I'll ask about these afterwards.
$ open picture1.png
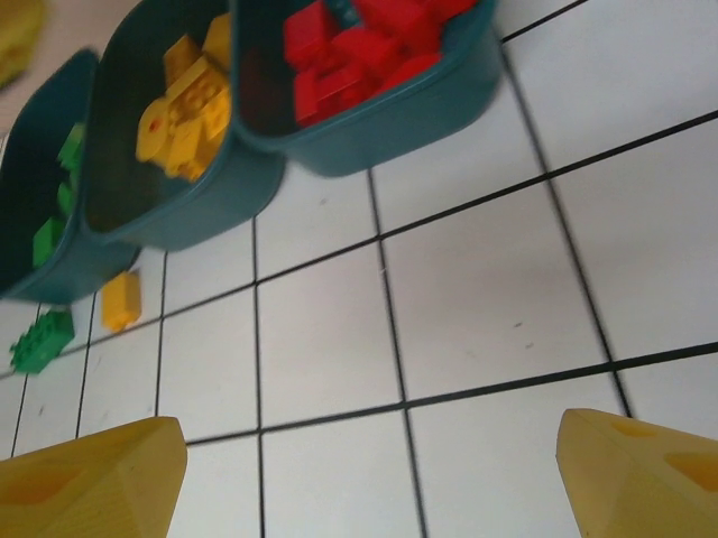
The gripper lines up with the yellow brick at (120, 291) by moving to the left.
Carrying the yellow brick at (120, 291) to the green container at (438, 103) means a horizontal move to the right in the frame.
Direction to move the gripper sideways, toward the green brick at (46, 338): left.
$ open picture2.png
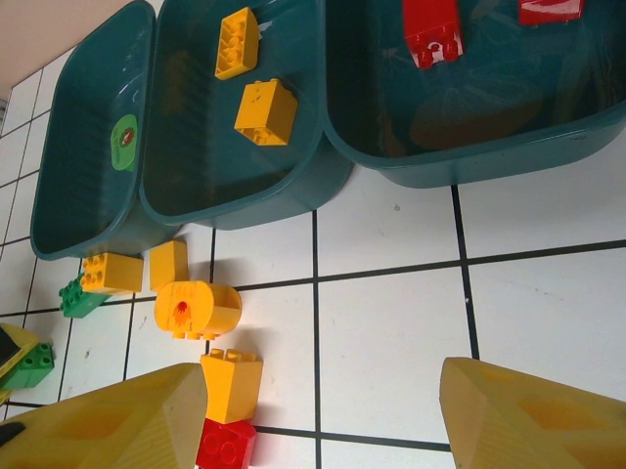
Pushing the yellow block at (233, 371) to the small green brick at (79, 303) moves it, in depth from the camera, farther
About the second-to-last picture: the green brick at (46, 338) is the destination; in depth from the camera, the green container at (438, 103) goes farther
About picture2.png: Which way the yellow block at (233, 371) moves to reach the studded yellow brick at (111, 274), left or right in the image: left.
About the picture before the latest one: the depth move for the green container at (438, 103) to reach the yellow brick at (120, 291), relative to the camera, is farther
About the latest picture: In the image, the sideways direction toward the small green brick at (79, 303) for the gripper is left.
